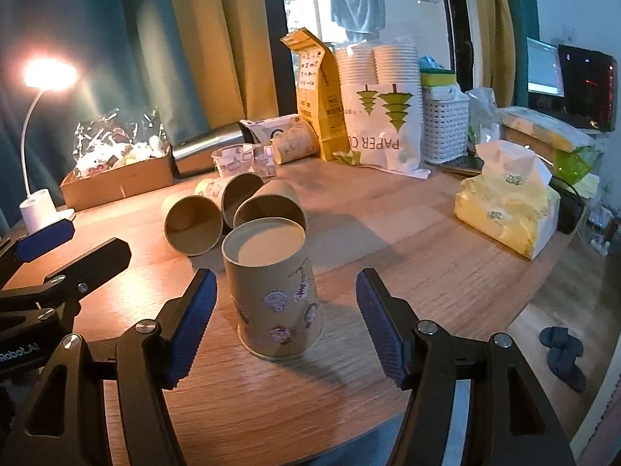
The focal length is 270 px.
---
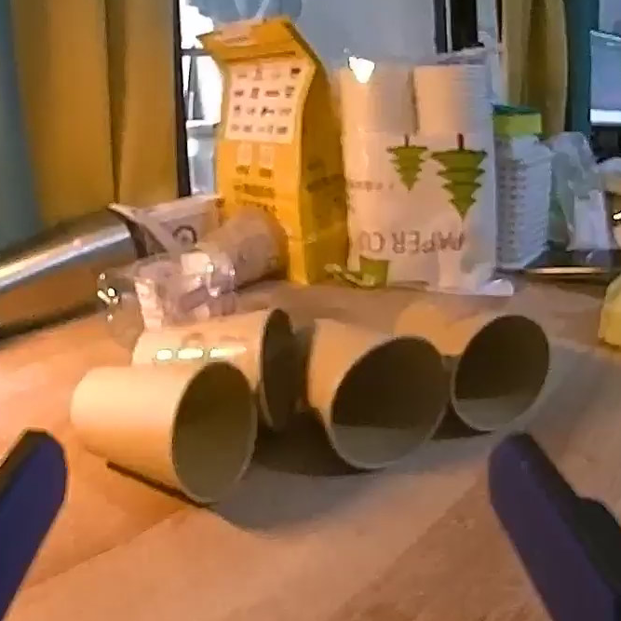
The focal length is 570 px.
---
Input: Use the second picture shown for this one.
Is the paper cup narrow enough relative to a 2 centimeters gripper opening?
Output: no
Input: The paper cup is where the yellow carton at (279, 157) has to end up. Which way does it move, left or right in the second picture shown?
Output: left
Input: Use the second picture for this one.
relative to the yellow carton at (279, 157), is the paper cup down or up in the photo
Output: down
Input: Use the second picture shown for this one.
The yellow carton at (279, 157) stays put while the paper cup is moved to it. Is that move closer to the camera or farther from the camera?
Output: farther
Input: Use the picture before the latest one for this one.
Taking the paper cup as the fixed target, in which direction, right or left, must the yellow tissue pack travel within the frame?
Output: left
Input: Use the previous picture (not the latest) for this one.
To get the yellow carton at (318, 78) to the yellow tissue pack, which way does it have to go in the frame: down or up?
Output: down
